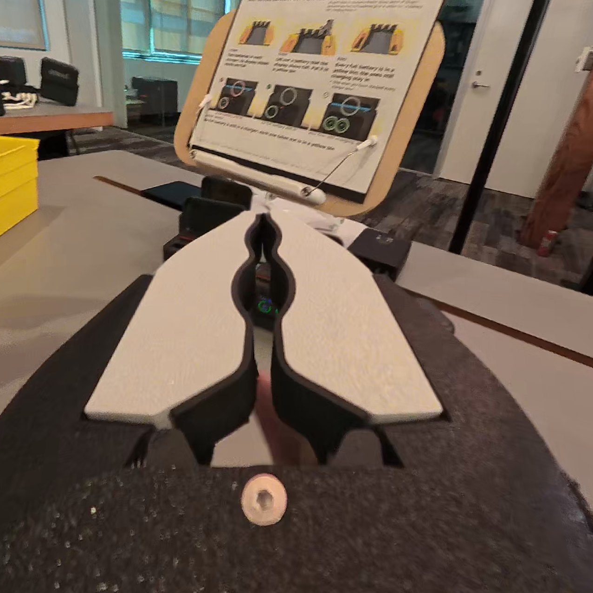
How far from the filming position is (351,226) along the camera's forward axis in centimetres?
60.7

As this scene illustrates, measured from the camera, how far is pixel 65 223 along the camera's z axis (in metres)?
0.489

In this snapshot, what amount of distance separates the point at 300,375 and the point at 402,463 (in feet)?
0.070

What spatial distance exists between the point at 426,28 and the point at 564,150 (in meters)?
2.345

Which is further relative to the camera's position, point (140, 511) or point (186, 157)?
point (186, 157)

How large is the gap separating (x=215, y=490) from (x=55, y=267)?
442 millimetres

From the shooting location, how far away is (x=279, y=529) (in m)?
0.052

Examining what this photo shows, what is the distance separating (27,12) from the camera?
3.006 metres

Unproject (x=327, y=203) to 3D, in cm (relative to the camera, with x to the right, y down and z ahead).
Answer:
(3.3, -11.1, 42.0)

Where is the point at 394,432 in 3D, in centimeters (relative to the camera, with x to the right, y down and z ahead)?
(1.5, 2.1, 6.8)

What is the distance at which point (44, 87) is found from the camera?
73.0cm

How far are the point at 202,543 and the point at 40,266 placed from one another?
0.451 metres

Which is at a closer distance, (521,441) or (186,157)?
(521,441)

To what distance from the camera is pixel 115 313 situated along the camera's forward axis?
8.2 cm

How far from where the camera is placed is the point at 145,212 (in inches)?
21.89

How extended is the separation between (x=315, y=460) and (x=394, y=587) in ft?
0.761

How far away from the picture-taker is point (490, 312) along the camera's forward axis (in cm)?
45.8

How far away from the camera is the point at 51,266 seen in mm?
404

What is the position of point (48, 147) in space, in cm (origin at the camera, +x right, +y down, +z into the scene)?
(-59.5, -35.8, 79.4)
